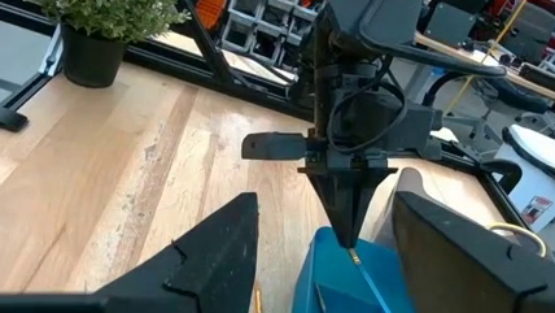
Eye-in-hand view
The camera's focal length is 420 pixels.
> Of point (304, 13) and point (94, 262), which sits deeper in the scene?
Point (304, 13).
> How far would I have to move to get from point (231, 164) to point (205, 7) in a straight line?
Approximately 2264 mm.
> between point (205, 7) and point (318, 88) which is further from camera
Point (205, 7).
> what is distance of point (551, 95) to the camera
Approximately 2340 mm.
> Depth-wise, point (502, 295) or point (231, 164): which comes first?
Point (502, 295).
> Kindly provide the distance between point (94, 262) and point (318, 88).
Approximately 244 mm.
